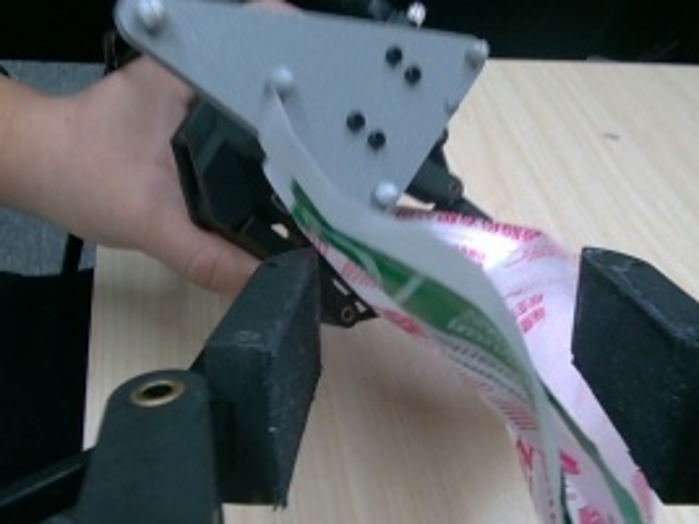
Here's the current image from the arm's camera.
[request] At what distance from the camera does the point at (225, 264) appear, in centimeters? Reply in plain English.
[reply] From the lens, the point at (225, 264) is about 19.5 cm away.
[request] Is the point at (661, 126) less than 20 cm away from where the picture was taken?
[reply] no
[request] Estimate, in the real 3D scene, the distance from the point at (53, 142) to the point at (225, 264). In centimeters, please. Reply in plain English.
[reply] In the real scene, the point at (53, 142) and the point at (225, 264) are separated by 7.3 cm, point to point.
